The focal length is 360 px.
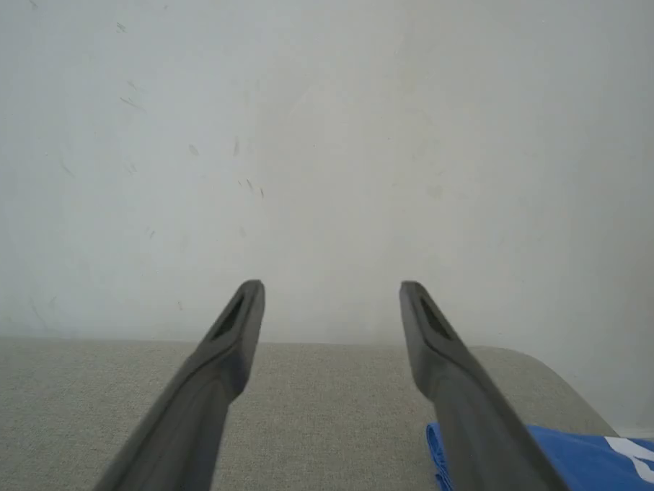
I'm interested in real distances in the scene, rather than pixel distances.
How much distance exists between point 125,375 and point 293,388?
0.20m

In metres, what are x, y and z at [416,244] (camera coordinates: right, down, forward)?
(0.144, -0.002, 0.572)

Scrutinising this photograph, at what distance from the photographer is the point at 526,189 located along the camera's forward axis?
0.54 metres

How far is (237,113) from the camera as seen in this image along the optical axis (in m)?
0.53

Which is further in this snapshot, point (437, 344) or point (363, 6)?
point (363, 6)

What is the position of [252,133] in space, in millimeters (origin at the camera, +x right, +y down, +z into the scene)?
(-108, -164, 539)

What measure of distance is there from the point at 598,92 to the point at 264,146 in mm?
489

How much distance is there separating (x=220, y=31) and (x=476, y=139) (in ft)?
1.28

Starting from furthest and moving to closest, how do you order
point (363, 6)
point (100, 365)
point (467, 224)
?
point (467, 224), point (363, 6), point (100, 365)

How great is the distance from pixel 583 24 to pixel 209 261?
646mm

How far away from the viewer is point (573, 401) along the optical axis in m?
0.39

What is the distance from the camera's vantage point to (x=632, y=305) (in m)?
0.58

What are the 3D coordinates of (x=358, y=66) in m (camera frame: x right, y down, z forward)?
(0.043, -0.247, 0.512)

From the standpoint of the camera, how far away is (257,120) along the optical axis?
535mm

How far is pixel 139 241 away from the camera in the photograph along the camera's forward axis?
0.59m

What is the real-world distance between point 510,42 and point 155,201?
56.6 centimetres

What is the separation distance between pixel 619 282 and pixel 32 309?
1.03 metres

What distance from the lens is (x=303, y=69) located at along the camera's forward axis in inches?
20.28

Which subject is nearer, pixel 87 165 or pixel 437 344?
pixel 437 344

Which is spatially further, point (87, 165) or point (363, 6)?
point (87, 165)

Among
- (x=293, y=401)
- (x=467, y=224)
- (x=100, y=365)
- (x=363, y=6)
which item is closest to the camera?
(x=293, y=401)

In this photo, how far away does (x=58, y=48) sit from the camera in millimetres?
519

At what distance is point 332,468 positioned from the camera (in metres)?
0.28
